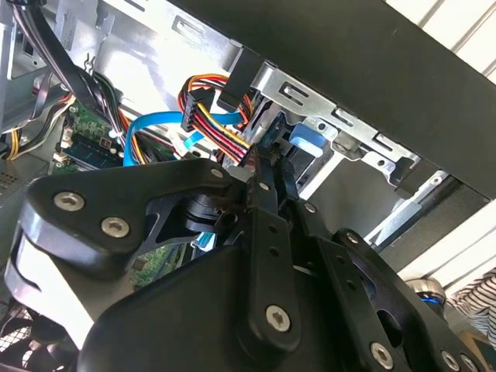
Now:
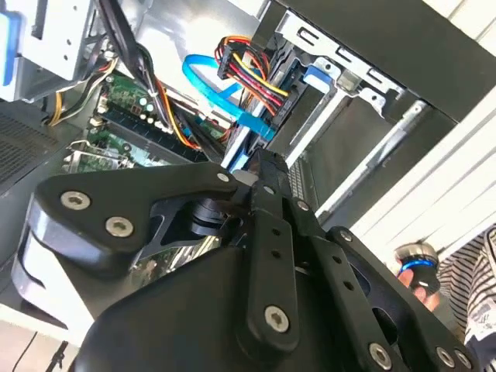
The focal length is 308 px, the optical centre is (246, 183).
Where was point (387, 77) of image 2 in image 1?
[398, 144]
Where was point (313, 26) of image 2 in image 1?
[300, 82]
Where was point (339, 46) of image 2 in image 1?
[335, 106]
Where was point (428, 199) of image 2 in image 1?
hidden
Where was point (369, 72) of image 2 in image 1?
[375, 137]
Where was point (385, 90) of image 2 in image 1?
[396, 158]
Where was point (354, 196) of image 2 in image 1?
hidden
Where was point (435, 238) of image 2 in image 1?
[442, 273]
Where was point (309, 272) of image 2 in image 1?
on the gripper
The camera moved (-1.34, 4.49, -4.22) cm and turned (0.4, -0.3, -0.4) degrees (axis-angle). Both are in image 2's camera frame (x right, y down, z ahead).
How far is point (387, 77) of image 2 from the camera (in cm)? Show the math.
Match in image 1: (398, 144)
Lens distortion: small
Corrected for the turn = (398, 144) rotated by (-0.4, 0.3, 0.4) degrees = (400, 147)
Disparity in y = 147 - 77 = 70 px
Pixels from centre = 147 - 183 = -36 px
Depth = (focal length * move down - pixels from centre * move ahead) / disparity = (308 * 4.49 - (-36) * (-4.22)) / 70 = (1382.92 - 151.92) / 70 = 1231 / 70 = 17.6 cm
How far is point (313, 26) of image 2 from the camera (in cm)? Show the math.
Match in image 1: (300, 82)
Lens distortion: small
Corrected for the turn = (300, 82) rotated by (-0.4, 0.3, 0.4) degrees = (302, 85)
Disparity in y = 85 - 26 = 59 px
Pixels from centre = 85 - 183 = -98 px
Depth = (focal length * move down - pixels from centre * move ahead) / disparity = (308 * 4.49 - (-98) * (-4.22)) / 59 = (1382.92 - 413.56) / 59 = 969.36 / 59 = 16.4 cm
